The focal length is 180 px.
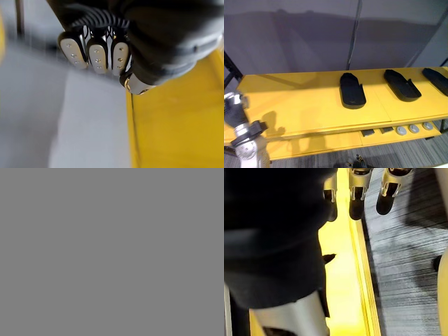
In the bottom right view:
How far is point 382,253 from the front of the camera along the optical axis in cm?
62.1

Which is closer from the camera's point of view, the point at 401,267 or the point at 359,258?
the point at 359,258

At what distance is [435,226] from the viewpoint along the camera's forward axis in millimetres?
533

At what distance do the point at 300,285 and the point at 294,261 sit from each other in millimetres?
10

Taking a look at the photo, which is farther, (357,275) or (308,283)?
(357,275)

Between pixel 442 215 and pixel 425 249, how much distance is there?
112 mm

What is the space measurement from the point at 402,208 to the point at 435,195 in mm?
104

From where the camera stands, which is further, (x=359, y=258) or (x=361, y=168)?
(x=359, y=258)

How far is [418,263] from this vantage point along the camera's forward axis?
0.56 m

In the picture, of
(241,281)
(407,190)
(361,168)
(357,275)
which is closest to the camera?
(241,281)

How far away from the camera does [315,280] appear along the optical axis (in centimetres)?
7.2

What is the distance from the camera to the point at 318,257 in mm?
72

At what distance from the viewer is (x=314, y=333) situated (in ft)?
0.26

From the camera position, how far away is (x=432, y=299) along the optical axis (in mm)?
544

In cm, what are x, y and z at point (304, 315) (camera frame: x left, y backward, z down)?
(1.2, -7.3, 2.5)

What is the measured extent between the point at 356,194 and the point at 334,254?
1.088 ft

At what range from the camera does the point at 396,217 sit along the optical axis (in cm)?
59.2

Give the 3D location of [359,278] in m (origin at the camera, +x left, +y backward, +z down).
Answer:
(-0.062, -0.466, 0.069)

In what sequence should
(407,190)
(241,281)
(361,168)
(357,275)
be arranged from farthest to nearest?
(407,190) > (357,275) > (361,168) > (241,281)

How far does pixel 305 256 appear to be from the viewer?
6.5 cm

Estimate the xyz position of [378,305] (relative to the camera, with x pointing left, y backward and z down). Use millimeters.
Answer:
(-151, -634, 188)

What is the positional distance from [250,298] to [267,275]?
0.042 ft

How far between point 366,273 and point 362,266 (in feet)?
0.10
